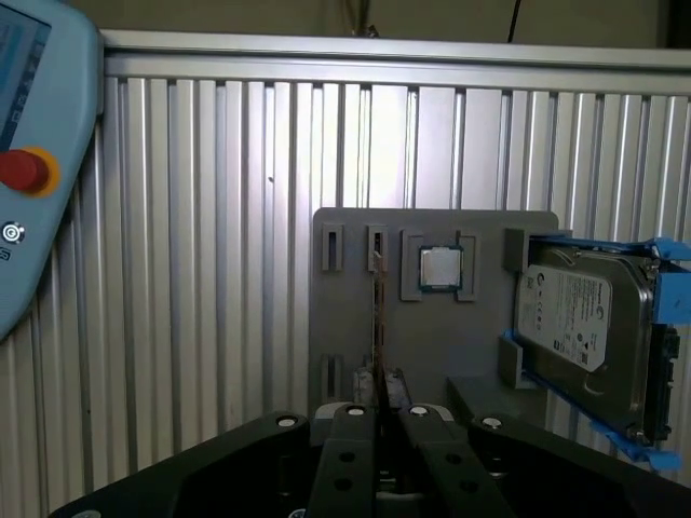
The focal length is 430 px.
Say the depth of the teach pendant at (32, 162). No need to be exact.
Maybe 30 cm.

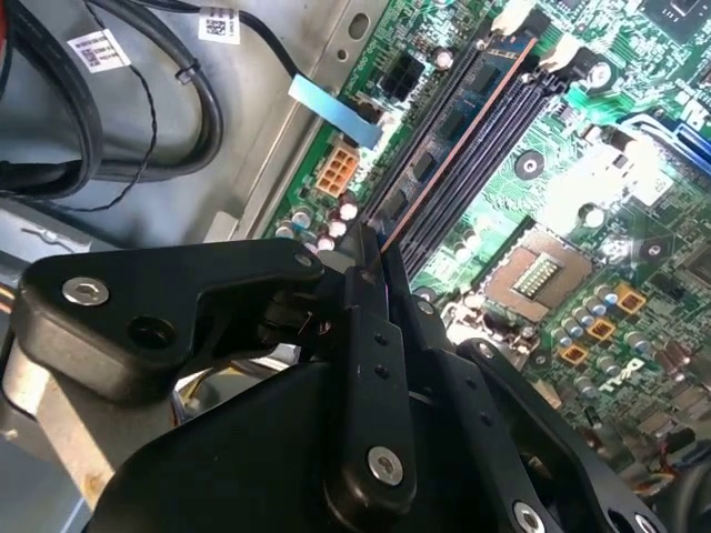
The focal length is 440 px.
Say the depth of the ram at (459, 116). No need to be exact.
Maybe 16 cm.

